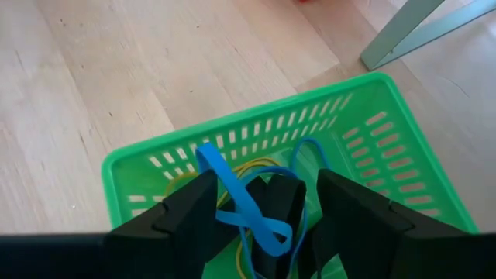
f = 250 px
how much further does the gripper need to advance to be level with the green basket seen at (155, 167)
Give it in inches. Use a full sentence.
The remaining forward travel before the fingers are even with the green basket seen at (155, 167) is 1.0 inches.
Is the green basket seen at (155, 167) left or right of the gripper, and by how much? Give it in inches. Use a full sentence.
The left/right gap between the gripper fingers and the green basket seen at (155, 167) measures 2.4 inches to the left.
